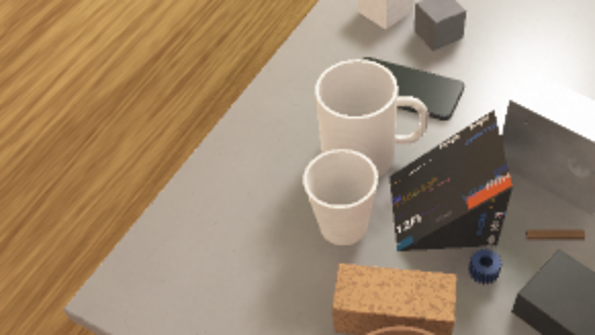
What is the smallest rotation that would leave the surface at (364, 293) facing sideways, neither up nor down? 90°
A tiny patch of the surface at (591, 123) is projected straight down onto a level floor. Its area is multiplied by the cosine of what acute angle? 0°
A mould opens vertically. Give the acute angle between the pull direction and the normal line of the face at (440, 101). 0°
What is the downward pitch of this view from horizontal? 51°
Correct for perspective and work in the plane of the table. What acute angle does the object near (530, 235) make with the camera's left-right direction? 3°
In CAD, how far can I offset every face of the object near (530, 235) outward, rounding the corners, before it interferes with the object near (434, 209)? 3cm
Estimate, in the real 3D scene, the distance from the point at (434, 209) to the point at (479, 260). 7cm
